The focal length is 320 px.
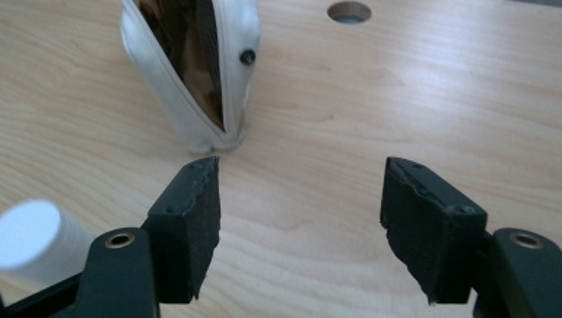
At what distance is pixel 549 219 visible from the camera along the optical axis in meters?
0.206

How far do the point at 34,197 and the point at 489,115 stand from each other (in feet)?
1.182

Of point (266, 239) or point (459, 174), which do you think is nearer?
point (266, 239)

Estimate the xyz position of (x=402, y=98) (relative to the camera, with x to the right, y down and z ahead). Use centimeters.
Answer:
(10.5, -5.2, 27.6)

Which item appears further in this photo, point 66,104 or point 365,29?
point 365,29

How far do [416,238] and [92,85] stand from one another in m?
0.323

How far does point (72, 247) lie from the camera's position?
116 millimetres

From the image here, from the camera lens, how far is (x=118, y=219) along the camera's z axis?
21.6 cm

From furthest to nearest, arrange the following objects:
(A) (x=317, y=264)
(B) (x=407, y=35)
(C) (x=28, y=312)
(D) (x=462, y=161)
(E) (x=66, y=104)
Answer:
(B) (x=407, y=35) > (E) (x=66, y=104) > (D) (x=462, y=161) > (A) (x=317, y=264) > (C) (x=28, y=312)

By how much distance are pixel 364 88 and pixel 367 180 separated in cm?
9.8

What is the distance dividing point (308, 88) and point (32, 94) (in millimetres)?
264

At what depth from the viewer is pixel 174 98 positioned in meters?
0.202

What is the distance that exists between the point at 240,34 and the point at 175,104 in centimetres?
6.2

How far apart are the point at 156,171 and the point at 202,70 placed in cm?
8.6

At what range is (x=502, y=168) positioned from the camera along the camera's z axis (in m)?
0.231

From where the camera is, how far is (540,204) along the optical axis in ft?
0.698

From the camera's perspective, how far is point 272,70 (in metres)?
0.304

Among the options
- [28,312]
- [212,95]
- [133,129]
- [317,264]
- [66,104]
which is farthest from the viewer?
[66,104]

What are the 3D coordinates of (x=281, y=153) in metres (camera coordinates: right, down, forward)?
(0.000, -0.004, 0.245)

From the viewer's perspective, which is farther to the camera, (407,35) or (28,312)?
(407,35)

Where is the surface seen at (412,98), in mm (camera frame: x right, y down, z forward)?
(113, -52, 276)

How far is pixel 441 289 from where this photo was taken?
0.240 feet

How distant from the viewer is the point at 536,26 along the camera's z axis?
0.332 meters
